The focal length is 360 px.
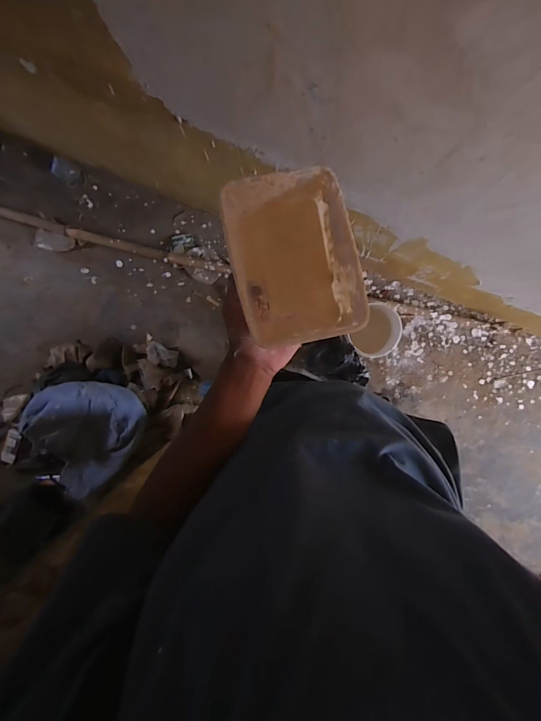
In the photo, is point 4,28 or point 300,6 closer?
point 300,6

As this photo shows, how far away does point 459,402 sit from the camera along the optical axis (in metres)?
1.322

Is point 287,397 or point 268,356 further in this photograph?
point 287,397

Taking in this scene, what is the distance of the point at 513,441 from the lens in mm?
1308

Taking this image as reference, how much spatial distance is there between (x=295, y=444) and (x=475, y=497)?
4.143 feet

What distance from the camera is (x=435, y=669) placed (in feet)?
0.608

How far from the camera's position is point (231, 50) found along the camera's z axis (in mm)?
471

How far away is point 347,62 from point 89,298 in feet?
4.128

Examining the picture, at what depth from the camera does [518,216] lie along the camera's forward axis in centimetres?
60.4

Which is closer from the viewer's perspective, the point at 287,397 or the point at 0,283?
the point at 287,397

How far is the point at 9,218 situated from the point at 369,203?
4.299 feet

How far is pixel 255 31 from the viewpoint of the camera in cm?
42.6

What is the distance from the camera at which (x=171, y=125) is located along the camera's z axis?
74.1 centimetres

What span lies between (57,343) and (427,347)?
1.426 meters

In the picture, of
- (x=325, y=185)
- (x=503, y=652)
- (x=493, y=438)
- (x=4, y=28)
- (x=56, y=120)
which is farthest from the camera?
(x=493, y=438)

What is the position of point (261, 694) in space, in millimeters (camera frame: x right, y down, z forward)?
(-4, 153, 164)

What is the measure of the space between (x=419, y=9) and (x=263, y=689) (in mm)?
536

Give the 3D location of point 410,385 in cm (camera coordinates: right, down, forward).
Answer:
(51.9, 9.2, 132.2)

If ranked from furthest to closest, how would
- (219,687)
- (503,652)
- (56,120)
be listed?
(56,120) > (503,652) > (219,687)

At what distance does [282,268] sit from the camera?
1.325 feet

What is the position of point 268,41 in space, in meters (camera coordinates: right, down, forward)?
(-0.002, -0.386, 0.431)

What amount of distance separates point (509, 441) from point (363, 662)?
1.402 m

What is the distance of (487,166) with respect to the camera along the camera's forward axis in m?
0.511
